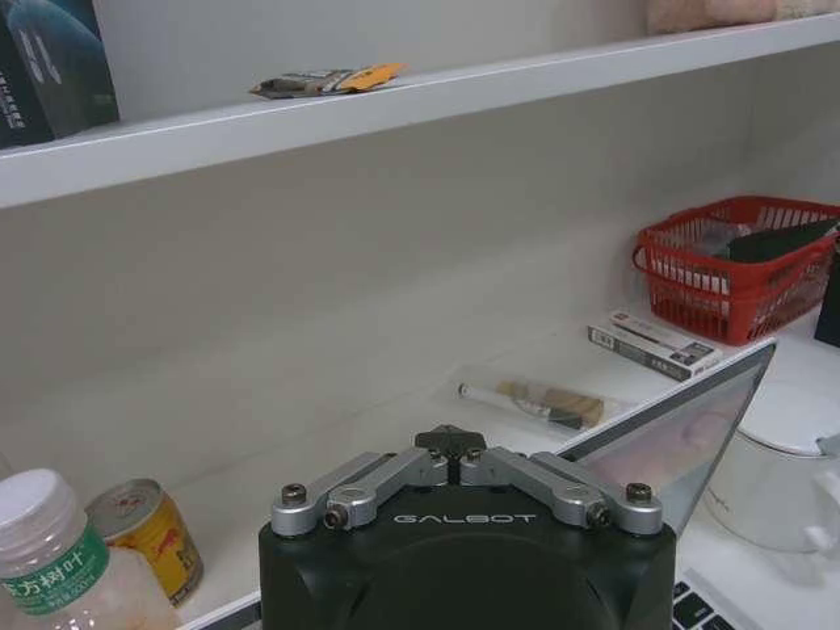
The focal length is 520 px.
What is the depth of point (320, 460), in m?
0.538
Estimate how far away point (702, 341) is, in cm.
63.3
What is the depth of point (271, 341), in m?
0.519
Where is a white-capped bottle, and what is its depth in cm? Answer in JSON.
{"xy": [53, 557], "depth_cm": 23.8}
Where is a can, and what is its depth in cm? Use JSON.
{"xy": [148, 536], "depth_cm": 37.4}
